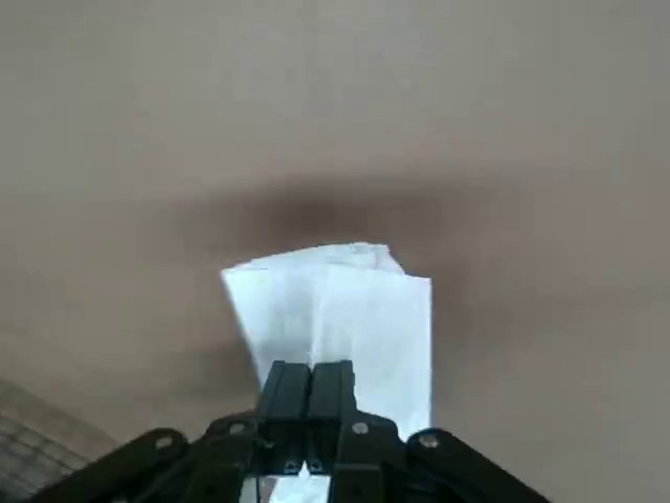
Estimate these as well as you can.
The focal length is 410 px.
1. Which has the lower depth value, point 35,451 or point 283,168?
point 283,168
2. Less than 40 centimetres between the lens and the table near 315,210? Return a boolean.
True
3. Please tell me the depth of point 362,149 as seen from the camera. [centimetres] Just the number.
17.4
4. depth check: point 350,213 vs point 454,408, which is farther
point 454,408
5. Can you estimate how far point 201,366 is from the table near 315,210 in centimetres? Just the number.
10.1
